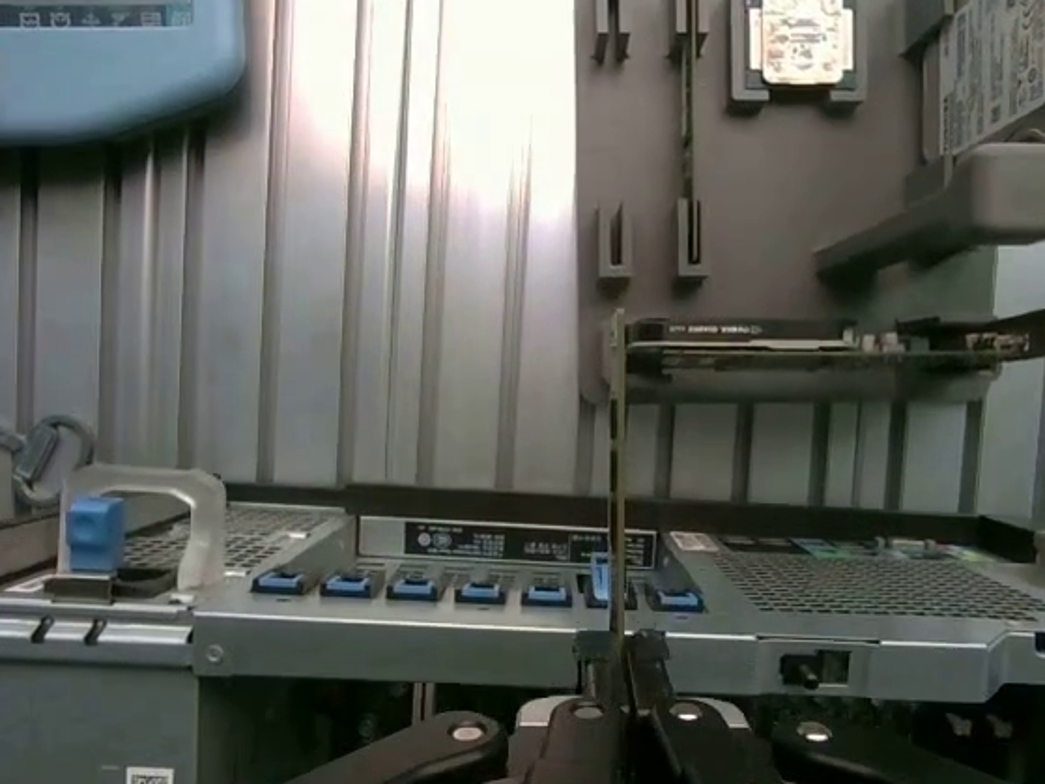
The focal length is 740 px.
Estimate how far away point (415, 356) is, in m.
0.363
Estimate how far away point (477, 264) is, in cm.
36.2
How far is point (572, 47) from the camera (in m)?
0.359
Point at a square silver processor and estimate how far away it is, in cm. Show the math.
Position in the image: (806, 21)
Endpoints: (763, 38), (851, 38)
Span in pixels = 851 - 763 = 88 px
Physical span: about 4.2 cm
Distance = focal length * physical span / span in pixels = 740 * 4.2 / 88 = 35.3 cm
